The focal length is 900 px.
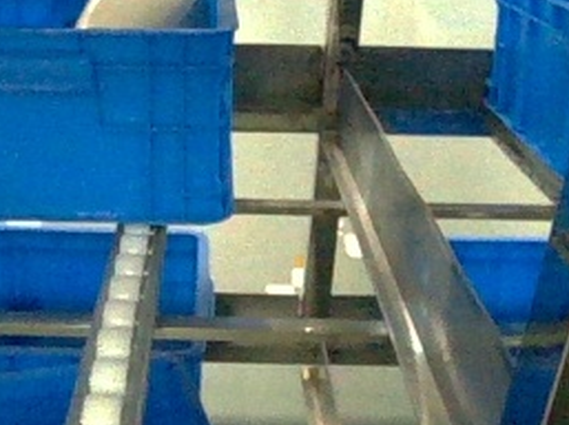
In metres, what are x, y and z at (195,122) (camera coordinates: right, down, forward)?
(-0.071, -0.072, 0.702)

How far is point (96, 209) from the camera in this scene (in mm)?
733

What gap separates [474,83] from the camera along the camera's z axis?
1.13 metres

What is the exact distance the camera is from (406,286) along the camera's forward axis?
70.6 cm

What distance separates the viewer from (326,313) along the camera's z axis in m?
1.34

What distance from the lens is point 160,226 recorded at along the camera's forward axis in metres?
0.77

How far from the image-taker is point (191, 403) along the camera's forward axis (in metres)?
0.85

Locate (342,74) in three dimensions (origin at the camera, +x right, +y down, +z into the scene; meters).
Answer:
(0.068, -0.170, 1.086)

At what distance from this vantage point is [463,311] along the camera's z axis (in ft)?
1.90

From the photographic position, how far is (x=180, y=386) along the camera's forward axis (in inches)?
34.87

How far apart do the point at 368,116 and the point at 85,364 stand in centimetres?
44.2

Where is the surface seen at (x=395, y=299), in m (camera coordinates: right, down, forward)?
(0.086, 0.068, 0.724)

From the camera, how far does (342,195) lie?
961 mm
